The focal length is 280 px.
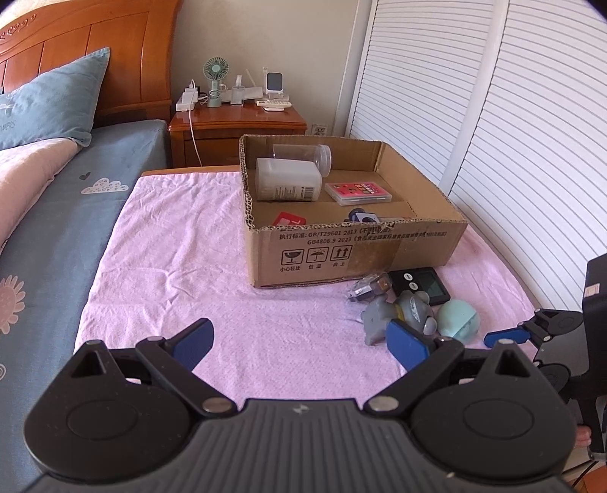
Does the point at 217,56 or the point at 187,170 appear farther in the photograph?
the point at 217,56

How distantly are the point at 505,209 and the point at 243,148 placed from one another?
1.876ft

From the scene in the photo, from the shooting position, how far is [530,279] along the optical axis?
0.46 meters

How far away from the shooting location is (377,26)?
0.90 meters

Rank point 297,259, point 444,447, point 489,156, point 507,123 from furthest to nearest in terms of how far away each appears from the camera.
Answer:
point 489,156
point 507,123
point 297,259
point 444,447

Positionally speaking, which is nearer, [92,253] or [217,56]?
[92,253]

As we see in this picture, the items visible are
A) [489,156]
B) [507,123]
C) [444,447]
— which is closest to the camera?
[444,447]

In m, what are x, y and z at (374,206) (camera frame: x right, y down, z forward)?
(0.105, -0.069, 0.390)

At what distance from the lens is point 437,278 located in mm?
315

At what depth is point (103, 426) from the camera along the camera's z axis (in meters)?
0.04

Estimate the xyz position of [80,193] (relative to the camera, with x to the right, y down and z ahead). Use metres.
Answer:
(-0.515, -0.141, 0.503)

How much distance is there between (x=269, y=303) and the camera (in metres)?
0.27

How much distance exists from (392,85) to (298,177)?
86.7 centimetres

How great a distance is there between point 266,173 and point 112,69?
38.04 inches

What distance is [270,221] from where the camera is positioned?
1.095ft

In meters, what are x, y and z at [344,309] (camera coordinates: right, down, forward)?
(0.044, 0.055, 0.277)

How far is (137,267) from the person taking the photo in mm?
278

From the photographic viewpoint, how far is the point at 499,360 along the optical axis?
0.07 meters

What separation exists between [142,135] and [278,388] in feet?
2.89

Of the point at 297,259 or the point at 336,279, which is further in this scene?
the point at 336,279

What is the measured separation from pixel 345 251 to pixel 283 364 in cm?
12.0

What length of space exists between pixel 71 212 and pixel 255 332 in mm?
521

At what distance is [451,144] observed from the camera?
0.69 m
